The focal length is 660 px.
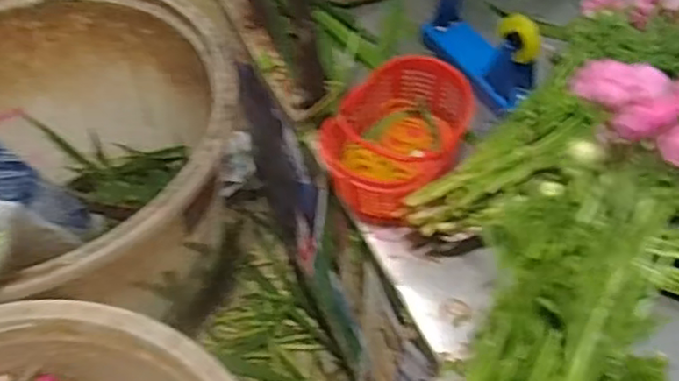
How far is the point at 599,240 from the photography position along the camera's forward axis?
33.8 cm

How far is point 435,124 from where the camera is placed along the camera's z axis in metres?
0.854

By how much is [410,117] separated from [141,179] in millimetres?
1119

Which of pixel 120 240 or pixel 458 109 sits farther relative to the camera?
pixel 120 240

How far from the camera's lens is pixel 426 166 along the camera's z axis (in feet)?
2.436

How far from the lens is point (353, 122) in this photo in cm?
82.1

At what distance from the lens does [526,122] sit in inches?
30.65

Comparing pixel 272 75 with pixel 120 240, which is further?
pixel 120 240

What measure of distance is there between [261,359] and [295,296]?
0.161m

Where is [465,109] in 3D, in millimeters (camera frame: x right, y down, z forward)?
(156, -101, 793)

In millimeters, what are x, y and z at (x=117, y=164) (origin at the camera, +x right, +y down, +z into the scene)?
(-566, -72, 1780)

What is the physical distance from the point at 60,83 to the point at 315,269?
2.695 ft

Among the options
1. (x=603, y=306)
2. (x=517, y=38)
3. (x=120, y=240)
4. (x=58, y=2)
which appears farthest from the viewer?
(x=58, y=2)

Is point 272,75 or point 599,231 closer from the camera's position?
point 599,231

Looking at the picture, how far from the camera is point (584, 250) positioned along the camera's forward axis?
340 mm

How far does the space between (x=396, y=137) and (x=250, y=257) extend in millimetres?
865

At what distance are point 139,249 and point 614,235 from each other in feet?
2.907

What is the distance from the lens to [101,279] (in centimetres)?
111.0

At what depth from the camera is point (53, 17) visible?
1506 millimetres

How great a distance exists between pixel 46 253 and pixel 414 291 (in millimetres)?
675

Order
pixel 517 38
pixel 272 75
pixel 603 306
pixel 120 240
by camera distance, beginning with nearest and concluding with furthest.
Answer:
pixel 603 306 < pixel 517 38 < pixel 272 75 < pixel 120 240

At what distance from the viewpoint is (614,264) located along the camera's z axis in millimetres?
332

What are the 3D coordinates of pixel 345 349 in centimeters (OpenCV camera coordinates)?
(1.6, 30.1, 127.6)
